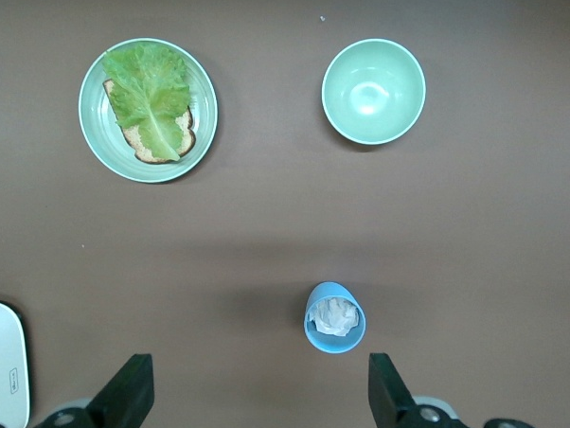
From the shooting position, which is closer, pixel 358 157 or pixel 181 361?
pixel 358 157

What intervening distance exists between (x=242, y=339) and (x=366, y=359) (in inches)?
7.85

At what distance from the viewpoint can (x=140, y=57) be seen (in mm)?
509

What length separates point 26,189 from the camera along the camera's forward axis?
562 mm

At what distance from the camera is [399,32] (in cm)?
52.2

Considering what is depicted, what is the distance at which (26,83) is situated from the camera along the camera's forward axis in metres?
0.545

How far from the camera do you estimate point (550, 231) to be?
1.789ft

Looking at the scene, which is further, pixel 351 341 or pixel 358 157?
pixel 358 157

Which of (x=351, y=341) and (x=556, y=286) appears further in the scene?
(x=556, y=286)

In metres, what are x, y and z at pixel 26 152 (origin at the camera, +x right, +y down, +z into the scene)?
(-0.392, -0.093, 0.555)

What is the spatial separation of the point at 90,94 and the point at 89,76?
0.024 meters

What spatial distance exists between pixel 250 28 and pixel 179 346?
494 mm

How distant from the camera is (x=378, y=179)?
545mm

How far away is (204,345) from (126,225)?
22.5 centimetres

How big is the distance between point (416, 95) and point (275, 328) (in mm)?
397

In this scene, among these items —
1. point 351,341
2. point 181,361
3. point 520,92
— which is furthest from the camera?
point 181,361

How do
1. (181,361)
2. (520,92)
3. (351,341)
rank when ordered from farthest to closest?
1. (181,361)
2. (520,92)
3. (351,341)

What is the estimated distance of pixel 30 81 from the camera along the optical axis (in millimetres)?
544

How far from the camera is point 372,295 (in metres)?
0.564

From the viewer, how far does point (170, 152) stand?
0.509 m

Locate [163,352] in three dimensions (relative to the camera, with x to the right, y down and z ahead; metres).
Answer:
(-0.196, 0.224, 0.584)

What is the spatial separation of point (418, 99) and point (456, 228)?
7.92 inches

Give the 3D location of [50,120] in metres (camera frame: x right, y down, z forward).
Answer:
(-0.352, -0.140, 0.549)
